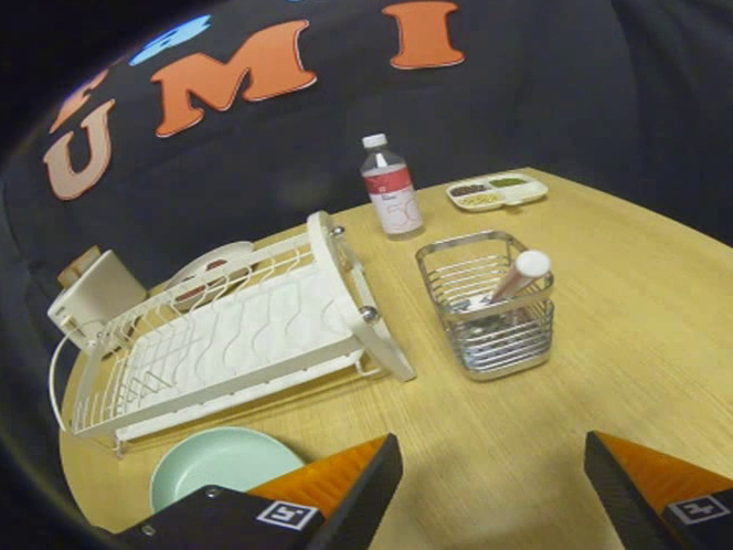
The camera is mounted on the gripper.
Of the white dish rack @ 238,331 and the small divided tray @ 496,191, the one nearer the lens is the white dish rack.
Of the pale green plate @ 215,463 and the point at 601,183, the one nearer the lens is the pale green plate @ 215,463.
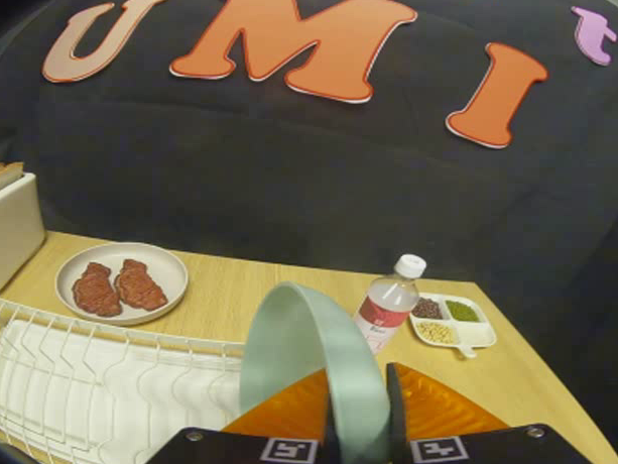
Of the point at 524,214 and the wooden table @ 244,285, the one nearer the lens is the wooden table @ 244,285.
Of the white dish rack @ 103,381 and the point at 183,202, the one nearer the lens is the white dish rack @ 103,381.
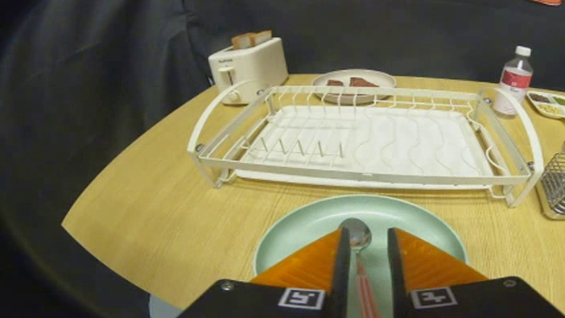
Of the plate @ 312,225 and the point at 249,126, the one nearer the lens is the plate @ 312,225.
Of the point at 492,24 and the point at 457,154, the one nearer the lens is the point at 457,154.
